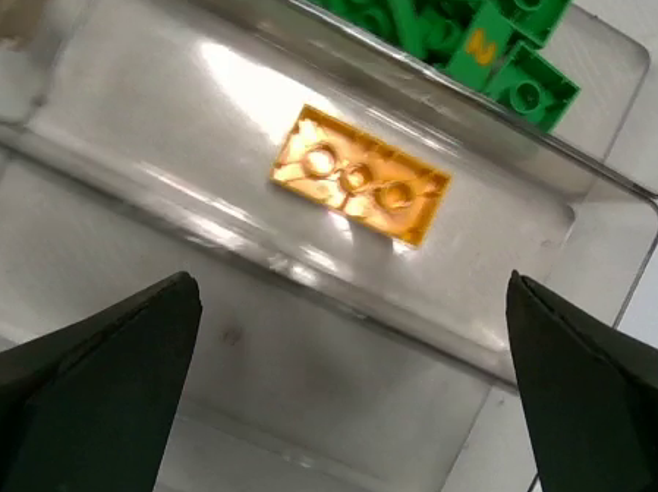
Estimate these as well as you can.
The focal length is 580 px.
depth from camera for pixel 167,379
13.4 cm
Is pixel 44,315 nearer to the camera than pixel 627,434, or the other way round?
pixel 627,434
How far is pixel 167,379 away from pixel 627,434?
9.6 cm
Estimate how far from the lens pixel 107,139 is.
23.2 cm
